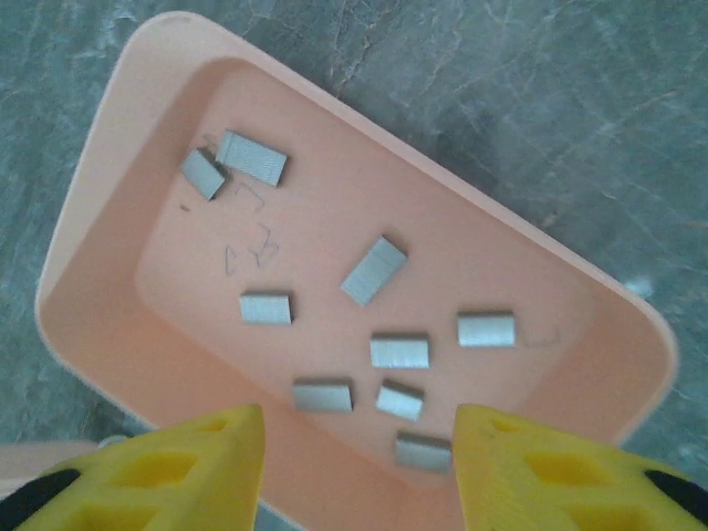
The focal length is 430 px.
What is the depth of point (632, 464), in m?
0.065
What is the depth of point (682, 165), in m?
0.140
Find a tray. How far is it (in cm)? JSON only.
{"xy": [111, 188], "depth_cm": 15.7}
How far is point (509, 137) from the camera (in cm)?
14.9
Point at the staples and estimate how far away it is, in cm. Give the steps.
Position in the image: (398, 352)
Edge pixels: (371, 352), (428, 352)
Span in pixels = 428 - 371 = 57 px
Actual span: about 2.3 cm
Depth = focal length * actual span / span in pixels = 430 * 2.3 / 57 = 17.4 cm
